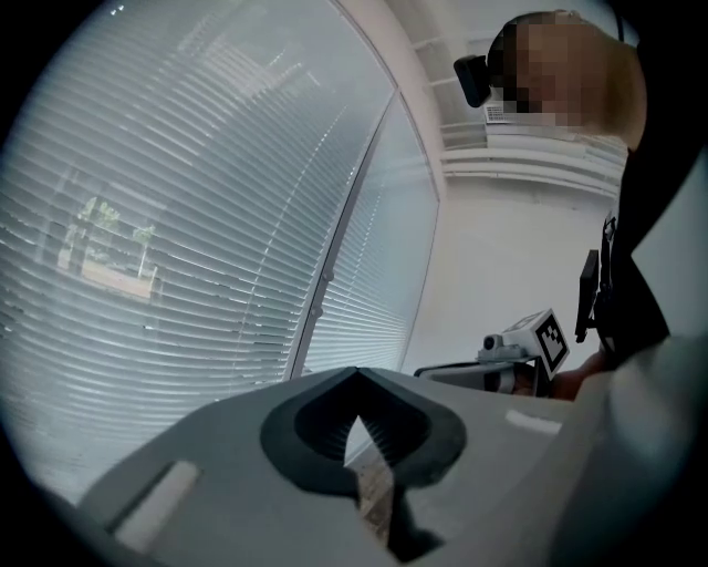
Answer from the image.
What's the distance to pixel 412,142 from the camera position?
About 89.6 centimetres.
